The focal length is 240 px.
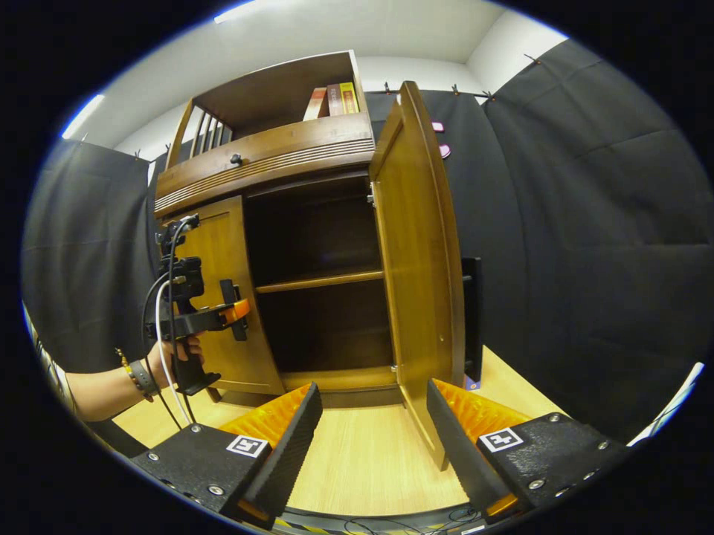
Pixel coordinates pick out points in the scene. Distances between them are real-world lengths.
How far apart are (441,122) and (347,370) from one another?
126.3 centimetres

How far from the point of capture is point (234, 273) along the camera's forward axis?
1.541 feet

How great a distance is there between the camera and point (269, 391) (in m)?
0.506

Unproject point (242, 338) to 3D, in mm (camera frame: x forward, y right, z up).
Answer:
(446, -248, -171)

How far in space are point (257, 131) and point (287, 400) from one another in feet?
3.889

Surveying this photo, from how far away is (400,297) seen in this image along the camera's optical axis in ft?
1.142

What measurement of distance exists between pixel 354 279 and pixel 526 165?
106.8 cm

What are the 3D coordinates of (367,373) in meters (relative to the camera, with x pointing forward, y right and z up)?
(0.546, 0.026, -0.304)

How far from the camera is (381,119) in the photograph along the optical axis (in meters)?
0.942

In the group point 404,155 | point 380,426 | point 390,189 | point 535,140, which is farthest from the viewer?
point 535,140

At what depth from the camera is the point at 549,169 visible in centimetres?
73.8

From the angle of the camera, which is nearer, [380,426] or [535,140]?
[380,426]

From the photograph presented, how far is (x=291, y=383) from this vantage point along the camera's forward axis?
0.536 m

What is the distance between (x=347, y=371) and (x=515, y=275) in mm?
874

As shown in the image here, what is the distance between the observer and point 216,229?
0.462m

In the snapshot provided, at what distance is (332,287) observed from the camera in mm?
859

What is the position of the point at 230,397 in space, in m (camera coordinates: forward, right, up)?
(0.588, -0.419, -0.477)

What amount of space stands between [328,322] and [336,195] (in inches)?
20.41

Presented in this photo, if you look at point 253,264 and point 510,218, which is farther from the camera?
point 510,218

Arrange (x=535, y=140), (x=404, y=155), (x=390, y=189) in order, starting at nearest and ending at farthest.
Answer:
(x=404, y=155) → (x=390, y=189) → (x=535, y=140)

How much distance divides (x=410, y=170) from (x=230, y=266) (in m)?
0.437

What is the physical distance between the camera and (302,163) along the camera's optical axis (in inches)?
16.85

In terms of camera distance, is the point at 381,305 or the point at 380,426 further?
the point at 381,305
